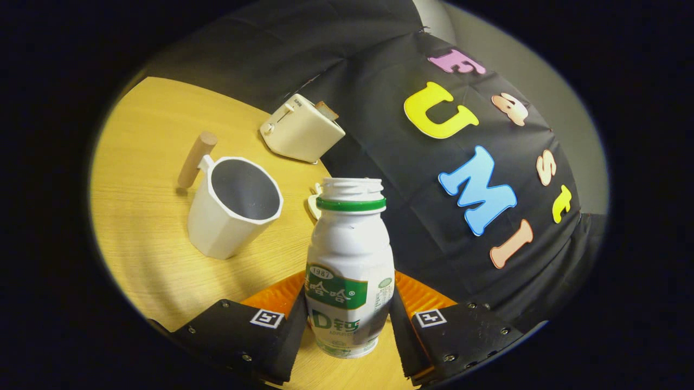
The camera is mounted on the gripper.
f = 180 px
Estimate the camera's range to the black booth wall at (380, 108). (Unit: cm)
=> 75.8 centimetres
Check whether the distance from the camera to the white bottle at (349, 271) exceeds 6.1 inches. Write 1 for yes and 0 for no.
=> 0
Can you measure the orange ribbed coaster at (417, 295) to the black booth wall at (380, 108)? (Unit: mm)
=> 900 millimetres
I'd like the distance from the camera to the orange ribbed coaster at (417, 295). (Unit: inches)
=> 3.7 inches
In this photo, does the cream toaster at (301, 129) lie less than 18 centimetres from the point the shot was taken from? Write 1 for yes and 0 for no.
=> 0
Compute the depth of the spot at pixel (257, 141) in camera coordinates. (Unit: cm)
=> 45.5 centimetres
